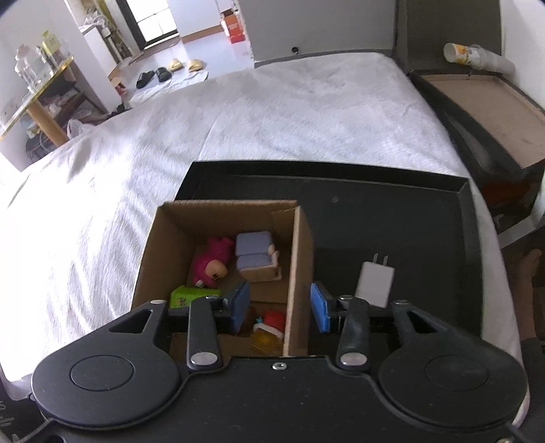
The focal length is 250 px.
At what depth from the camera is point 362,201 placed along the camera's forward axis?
0.304 m

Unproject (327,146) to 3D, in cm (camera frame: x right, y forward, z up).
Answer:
(7.1, 36.2, 12.3)

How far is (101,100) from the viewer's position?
3.734ft

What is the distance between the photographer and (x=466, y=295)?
227 millimetres

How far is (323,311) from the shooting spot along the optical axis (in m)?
0.096

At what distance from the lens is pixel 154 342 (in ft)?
0.203

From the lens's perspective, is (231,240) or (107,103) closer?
(231,240)

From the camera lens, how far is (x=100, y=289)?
31.1cm

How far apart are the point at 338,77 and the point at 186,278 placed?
1.512 feet

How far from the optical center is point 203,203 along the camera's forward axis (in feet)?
0.748

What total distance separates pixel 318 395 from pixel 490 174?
18.35 inches

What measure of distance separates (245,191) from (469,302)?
12.61 inches

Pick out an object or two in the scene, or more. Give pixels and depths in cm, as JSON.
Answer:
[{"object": "pale cover", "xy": [290, 112], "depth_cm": 41.4}, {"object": "black tray", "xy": [392, 218], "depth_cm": 28.6}, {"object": "cardboard box", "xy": [218, 252], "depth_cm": 26.5}, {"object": "grey-lilac block", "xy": [255, 256], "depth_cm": 24.4}, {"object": "small toy", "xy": [269, 329], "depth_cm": 21.8}, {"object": "white charger", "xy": [375, 283], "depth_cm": 24.5}]

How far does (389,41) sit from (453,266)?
1.488m

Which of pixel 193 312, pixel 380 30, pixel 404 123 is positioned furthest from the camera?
pixel 380 30

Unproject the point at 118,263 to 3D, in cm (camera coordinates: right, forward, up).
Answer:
(-24.4, 32.7, -5.3)

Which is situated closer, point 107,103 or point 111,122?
point 111,122

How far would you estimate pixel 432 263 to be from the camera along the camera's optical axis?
252 millimetres
